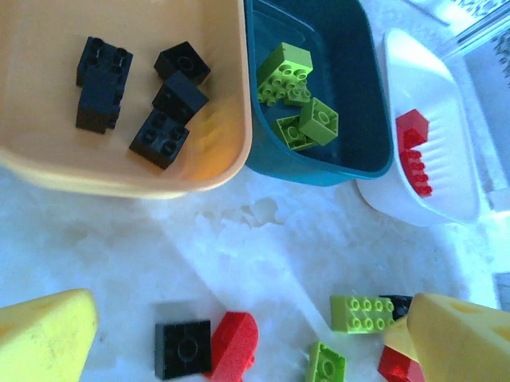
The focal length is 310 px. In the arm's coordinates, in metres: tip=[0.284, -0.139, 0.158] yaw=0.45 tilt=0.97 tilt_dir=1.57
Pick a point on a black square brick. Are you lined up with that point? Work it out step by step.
Black square brick: pixel (182, 348)
Where the gripper would land if lowered vertically: (134, 313)
Error right in the image ≈ 0.027 m
Error up in the image ≈ -0.021 m
Image right, in the arm's axes = (cos(yaw), sin(yaw)) = (cos(0.45), sin(0.45)) = (0.900, 0.435)
Image up, in the arm's axes = (-sin(yaw), cos(yaw)) = (-0.435, 0.900)
Move = error right × image right + error up × image up = 0.027 × (0.900, 0.435) + (-0.021) × (-0.435, 0.900) = (0.033, -0.007) m
Target = tip + move = (0.284, -0.139) + (0.033, -0.007) = (0.317, -0.146) m
Length of the move = √(0.033² + (-0.007)²) = 0.034 m
Lined up (within 0.02 m)? 0.034 ≥ 0.02, so no
